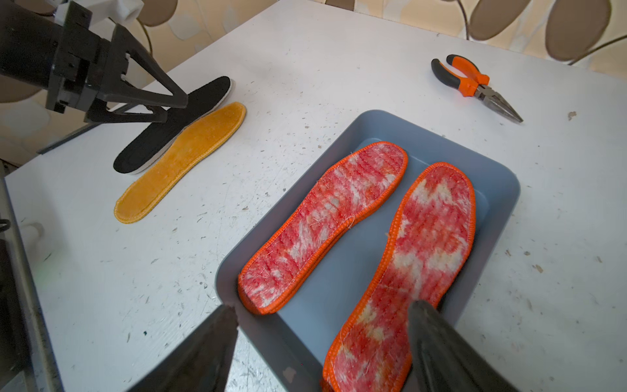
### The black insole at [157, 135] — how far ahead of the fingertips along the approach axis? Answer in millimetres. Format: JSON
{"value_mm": 311}

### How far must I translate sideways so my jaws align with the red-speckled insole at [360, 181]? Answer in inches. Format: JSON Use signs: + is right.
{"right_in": 2}

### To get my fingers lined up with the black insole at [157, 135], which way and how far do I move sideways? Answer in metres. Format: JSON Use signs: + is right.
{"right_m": -0.28}

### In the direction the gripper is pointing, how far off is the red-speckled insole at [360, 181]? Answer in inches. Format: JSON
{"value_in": 7}

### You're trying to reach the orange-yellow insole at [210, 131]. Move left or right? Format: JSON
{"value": "left"}

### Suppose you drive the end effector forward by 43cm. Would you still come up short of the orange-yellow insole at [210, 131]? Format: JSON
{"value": false}

